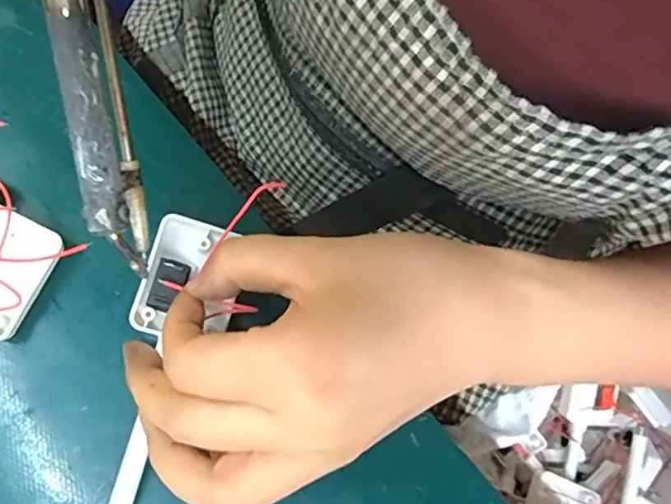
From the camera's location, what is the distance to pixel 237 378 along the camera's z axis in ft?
0.528

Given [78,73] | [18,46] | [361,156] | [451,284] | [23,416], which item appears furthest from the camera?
[361,156]

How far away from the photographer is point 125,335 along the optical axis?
219 mm

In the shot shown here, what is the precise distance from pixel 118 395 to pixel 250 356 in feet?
0.277

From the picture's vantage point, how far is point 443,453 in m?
0.221

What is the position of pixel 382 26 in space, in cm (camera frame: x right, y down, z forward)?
(1.4, -7.1, 17.5)

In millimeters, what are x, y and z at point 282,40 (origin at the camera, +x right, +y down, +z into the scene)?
(-31, -118, 305)

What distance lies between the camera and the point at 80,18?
0.147m

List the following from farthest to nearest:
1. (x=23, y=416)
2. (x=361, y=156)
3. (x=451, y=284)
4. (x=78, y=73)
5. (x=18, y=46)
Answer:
(x=361, y=156)
(x=18, y=46)
(x=23, y=416)
(x=451, y=284)
(x=78, y=73)

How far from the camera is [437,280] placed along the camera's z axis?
180 mm

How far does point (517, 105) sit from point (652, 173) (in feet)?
0.152

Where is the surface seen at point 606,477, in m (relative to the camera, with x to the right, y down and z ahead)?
(0.199, 0.169, 0.464)

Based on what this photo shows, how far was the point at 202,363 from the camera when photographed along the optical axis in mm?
163

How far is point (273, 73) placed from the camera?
32.3cm

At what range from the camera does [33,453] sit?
7.89 inches

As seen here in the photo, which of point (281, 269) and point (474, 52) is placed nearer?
point (474, 52)

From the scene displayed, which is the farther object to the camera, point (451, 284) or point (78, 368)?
point (78, 368)

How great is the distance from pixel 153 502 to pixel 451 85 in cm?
17.8

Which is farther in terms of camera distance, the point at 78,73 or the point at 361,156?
the point at 361,156

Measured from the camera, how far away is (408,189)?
294mm

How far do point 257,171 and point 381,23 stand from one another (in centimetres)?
19.7

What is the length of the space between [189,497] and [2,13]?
0.239m
